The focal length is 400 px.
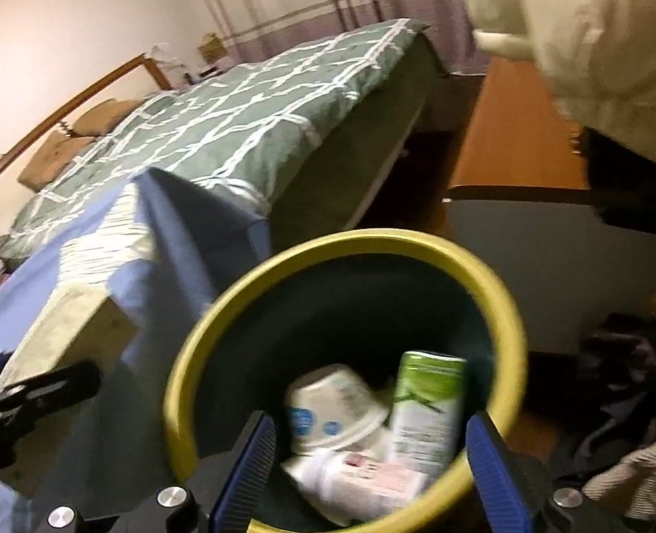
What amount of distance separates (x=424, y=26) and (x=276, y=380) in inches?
83.41

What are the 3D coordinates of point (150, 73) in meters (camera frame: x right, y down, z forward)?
(-1.472, -1.618, 2.750)

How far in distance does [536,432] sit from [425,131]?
71.13 inches

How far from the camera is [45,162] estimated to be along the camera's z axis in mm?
2001

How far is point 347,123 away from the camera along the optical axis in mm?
1198

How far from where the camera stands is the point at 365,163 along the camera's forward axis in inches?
50.05

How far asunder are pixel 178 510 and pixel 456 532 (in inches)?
16.93

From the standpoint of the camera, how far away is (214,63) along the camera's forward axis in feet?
10.593

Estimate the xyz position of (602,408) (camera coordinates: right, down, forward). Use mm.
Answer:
(397, 196, 446)

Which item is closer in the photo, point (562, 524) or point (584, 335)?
point (562, 524)

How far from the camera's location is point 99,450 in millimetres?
180

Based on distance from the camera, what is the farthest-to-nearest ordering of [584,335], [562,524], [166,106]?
[166,106]
[584,335]
[562,524]

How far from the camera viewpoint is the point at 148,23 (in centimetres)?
267.2

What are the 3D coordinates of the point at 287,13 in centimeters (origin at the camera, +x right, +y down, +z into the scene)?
(-37.0, -203.9, 271.0)

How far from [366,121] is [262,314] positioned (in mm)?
1116

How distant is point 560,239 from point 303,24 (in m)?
2.983

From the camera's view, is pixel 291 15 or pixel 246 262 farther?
pixel 291 15

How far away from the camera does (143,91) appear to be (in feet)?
8.911

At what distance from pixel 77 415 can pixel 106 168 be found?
196.6 cm

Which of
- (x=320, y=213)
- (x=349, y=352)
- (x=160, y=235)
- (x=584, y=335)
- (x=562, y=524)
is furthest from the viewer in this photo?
(x=320, y=213)

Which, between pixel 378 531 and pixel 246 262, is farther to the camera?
pixel 246 262

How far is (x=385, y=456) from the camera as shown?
0.909ft

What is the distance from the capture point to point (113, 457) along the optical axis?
0.182 metres
